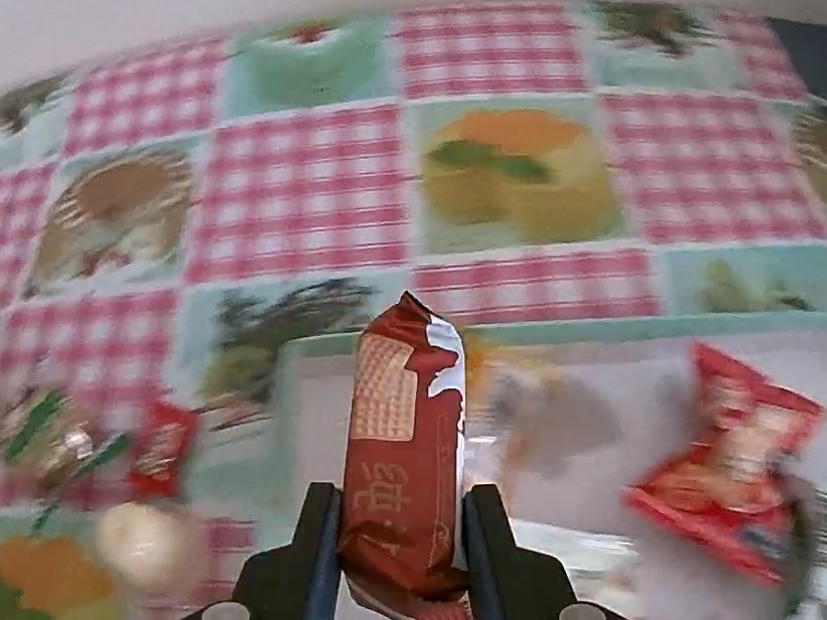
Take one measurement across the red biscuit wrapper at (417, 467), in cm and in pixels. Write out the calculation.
Real span ≈ 2.2 cm
Opposite edges: (344, 469), (461, 466)
Span in the image = √((461 − 344)² + (469 − 466)²) = 117 px
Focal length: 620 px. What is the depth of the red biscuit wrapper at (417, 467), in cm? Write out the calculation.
Distance = focal length × real span / span in the image = 620 × 2.2 / 117 = 11.7 cm
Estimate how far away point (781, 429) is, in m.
0.201
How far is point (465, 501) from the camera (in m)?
0.113
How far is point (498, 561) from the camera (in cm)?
9.2
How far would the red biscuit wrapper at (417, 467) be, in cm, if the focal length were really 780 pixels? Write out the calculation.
Distance = focal length × real span / span in the image = 780 × 2.2 / 117 = 14.7 cm
